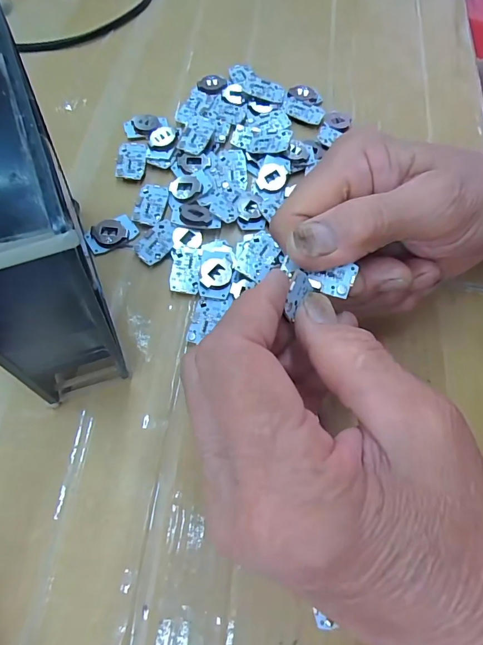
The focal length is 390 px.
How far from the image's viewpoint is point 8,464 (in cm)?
18.5

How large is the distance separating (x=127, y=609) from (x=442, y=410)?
0.499 feet

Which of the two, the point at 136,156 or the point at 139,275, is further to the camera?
the point at 136,156

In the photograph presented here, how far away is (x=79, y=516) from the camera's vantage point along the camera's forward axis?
17.8 cm

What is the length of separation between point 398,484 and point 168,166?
228 millimetres

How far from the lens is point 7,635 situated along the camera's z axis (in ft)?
0.527

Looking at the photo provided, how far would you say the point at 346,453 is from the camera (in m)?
0.101

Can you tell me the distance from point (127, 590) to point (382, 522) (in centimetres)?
13.1

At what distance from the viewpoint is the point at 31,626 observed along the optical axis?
16.2 cm

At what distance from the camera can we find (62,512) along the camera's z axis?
0.178 meters

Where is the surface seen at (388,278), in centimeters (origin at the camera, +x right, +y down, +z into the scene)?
(6.3, -1.9, 16.8)

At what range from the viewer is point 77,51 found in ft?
0.970

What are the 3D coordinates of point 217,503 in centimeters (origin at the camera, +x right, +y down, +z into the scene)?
(-0.7, 4.9, 10.7)

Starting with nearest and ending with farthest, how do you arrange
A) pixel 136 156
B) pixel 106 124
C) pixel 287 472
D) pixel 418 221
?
pixel 287 472
pixel 418 221
pixel 136 156
pixel 106 124

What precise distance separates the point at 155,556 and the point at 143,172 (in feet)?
0.710

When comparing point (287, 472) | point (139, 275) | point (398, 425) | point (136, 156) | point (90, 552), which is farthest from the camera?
point (136, 156)

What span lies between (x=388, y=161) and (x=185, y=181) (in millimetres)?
127

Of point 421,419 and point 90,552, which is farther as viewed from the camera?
point 90,552

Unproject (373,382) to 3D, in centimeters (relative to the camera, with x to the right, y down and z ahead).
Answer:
(4.0, 1.8, 11.9)

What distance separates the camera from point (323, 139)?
0.266m

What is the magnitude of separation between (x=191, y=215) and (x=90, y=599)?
7.73 inches

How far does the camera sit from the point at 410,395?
11.4cm

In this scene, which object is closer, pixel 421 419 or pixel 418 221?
pixel 421 419
